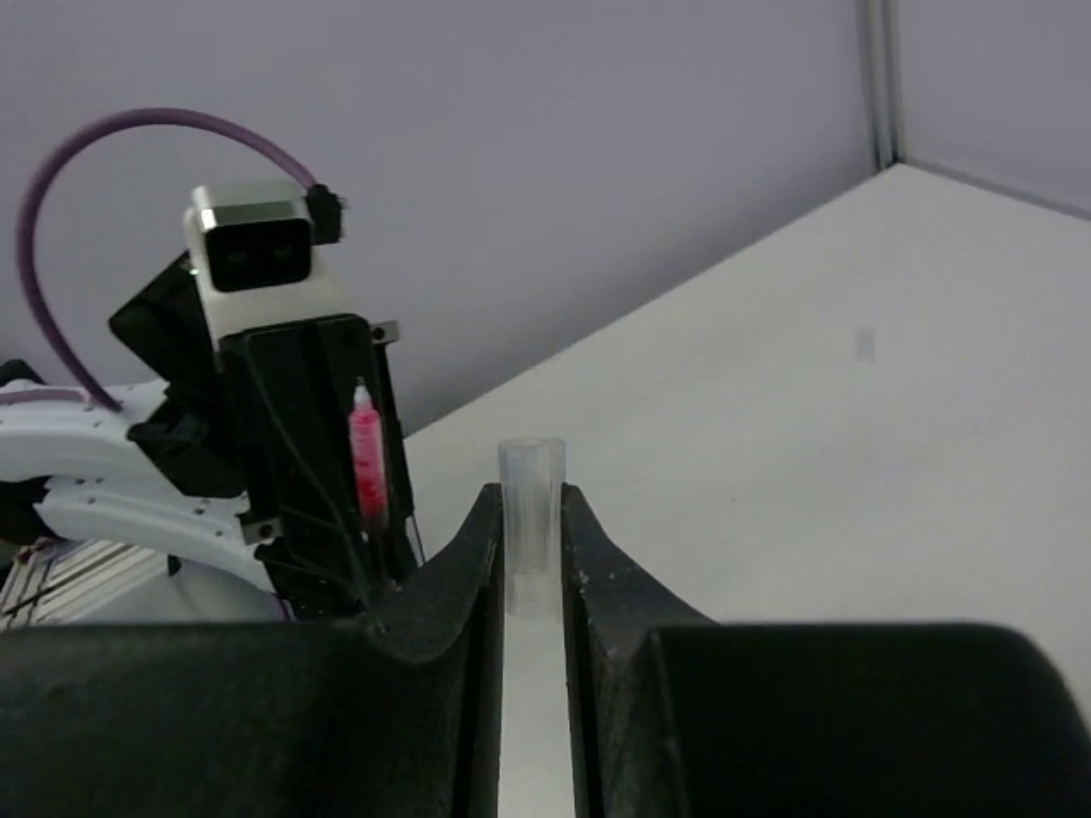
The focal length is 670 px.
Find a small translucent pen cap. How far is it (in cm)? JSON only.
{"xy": [532, 460], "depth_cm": 14.9}
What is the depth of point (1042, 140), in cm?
65.7
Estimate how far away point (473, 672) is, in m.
0.07
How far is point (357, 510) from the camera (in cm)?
26.2
